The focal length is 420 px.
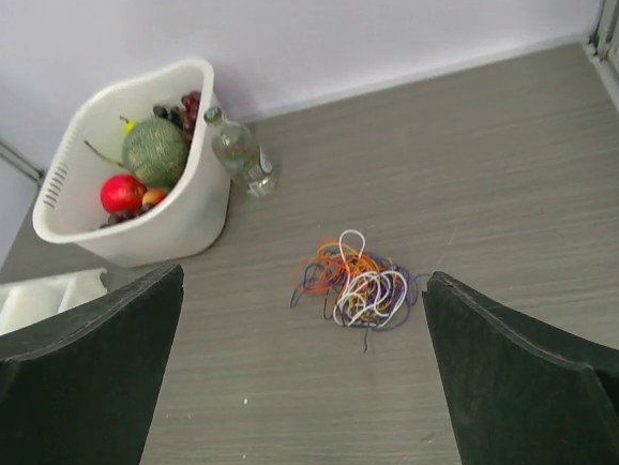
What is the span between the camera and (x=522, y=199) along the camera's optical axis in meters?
0.54

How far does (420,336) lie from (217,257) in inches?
12.98

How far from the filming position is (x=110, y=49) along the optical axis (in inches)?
28.36

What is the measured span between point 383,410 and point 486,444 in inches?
15.74

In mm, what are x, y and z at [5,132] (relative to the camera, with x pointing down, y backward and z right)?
(-218, -901, -662)

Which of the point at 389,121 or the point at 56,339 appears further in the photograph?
the point at 389,121

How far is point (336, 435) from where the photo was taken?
0.47 m

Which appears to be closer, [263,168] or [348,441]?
[348,441]

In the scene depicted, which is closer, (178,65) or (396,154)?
(396,154)

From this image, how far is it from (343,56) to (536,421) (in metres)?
0.72

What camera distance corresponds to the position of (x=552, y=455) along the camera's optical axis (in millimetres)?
73

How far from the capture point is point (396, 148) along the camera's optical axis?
0.66 metres

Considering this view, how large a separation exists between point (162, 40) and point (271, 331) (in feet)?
1.70

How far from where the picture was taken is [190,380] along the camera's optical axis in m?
0.56

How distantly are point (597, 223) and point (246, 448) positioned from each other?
0.49m

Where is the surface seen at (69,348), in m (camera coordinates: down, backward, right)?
(0.023, -0.081, -0.047)

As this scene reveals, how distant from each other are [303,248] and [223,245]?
0.14 metres

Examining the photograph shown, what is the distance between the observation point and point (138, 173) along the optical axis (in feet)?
2.27

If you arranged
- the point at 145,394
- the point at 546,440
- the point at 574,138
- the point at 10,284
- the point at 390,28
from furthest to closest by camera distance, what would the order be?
1. the point at 10,284
2. the point at 390,28
3. the point at 574,138
4. the point at 145,394
5. the point at 546,440

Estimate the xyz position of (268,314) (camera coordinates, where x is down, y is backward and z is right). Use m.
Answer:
(0.113, -0.578, -0.057)

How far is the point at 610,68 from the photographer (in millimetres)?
606

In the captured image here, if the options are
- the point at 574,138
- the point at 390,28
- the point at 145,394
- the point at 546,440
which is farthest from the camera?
the point at 390,28

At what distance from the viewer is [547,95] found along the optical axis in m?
0.61
